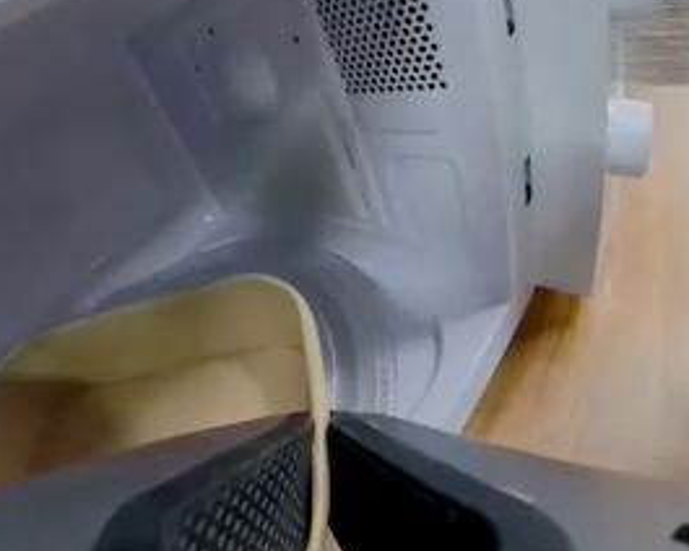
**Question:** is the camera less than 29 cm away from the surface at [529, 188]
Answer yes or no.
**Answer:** yes

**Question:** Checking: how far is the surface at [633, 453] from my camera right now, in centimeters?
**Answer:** around 16.4 cm

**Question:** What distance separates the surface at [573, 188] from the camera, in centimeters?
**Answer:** around 17.3 cm

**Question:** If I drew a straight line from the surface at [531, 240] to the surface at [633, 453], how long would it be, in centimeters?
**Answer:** around 11.9 cm

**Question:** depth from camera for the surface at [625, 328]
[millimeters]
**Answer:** around 207 mm

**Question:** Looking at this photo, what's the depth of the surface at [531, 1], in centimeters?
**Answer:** around 12.0 cm

